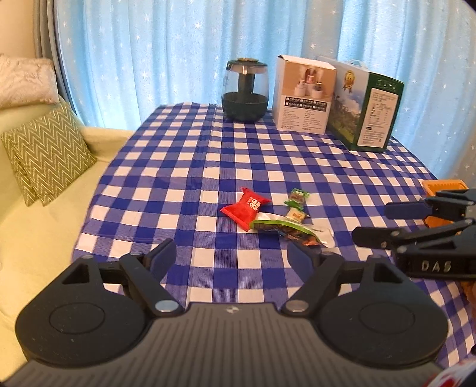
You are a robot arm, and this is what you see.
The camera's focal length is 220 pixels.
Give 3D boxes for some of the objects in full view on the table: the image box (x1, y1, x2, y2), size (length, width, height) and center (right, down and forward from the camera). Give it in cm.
red snack packet: [220, 187, 271, 231]; [5.7, 4.4, 2.4]; [1.1, 1.8, 31.4] cm

